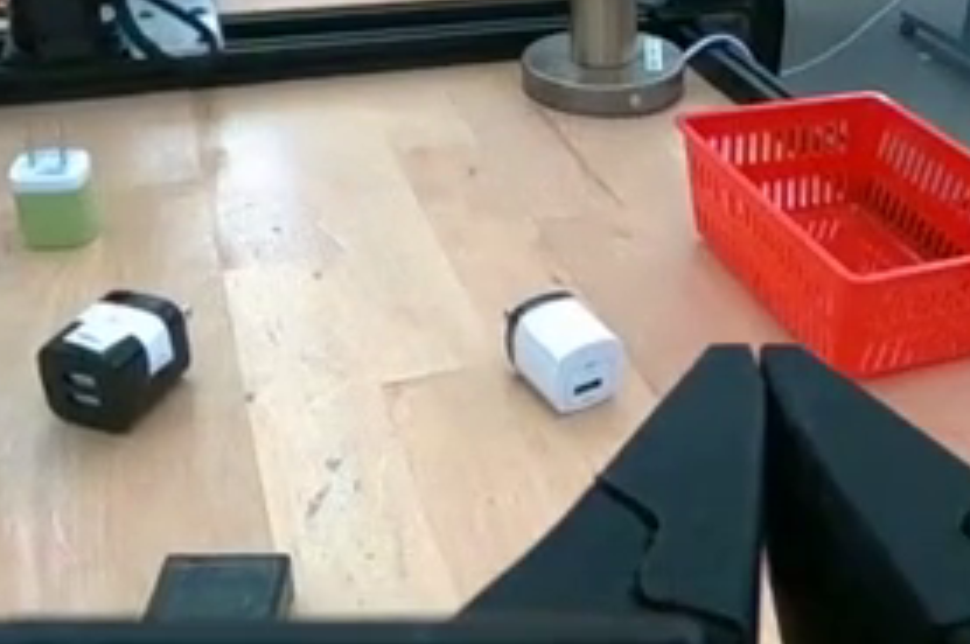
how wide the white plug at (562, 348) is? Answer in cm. The white plug at (562, 348): about 4.7 cm.
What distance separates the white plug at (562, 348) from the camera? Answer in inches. About 15.7 in.
